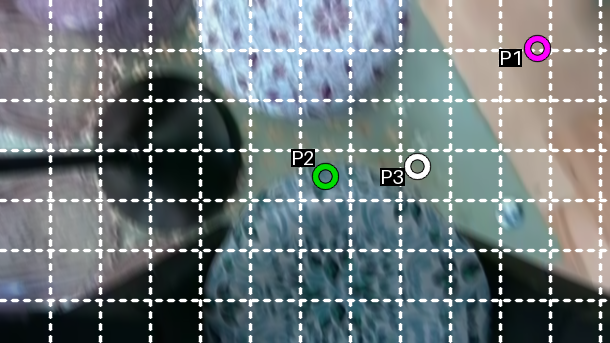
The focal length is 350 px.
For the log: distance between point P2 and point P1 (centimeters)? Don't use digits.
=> Twenty-four centimetres.
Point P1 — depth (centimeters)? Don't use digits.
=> Twenty-four centimetres.
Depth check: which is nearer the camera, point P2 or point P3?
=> Point P2.
